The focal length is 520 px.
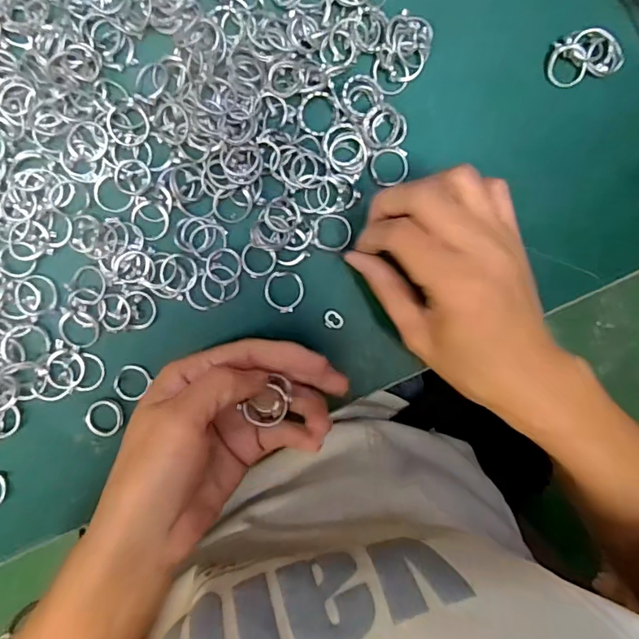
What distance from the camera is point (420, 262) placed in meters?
0.236

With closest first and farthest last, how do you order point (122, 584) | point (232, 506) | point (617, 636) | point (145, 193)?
1. point (617, 636)
2. point (122, 584)
3. point (145, 193)
4. point (232, 506)

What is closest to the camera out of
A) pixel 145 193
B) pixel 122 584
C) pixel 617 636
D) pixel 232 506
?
pixel 617 636

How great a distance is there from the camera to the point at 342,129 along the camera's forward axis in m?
0.277

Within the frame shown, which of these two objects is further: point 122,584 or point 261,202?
point 261,202

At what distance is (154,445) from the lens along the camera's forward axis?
222mm

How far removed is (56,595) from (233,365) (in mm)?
129

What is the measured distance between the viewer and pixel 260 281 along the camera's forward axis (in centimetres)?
29.0

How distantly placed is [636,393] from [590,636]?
1.016m

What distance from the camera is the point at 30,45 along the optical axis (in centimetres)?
24.8

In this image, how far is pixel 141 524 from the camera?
0.227 meters

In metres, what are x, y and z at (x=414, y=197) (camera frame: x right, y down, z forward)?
(0.042, -0.058, 0.239)

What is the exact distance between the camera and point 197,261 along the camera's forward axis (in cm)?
28.0

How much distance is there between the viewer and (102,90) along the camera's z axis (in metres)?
0.259

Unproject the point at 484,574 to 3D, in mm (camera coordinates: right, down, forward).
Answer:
(62, 97, 219)

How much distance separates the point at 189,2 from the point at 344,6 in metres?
0.084

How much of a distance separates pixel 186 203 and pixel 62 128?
77 mm

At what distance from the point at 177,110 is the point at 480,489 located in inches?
12.82

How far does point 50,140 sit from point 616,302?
3.504ft

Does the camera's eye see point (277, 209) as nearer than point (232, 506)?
Yes

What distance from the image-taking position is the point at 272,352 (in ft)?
0.842

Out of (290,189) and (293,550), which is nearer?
(293,550)

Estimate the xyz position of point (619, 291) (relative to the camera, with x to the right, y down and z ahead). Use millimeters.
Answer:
(562, -63, 1036)
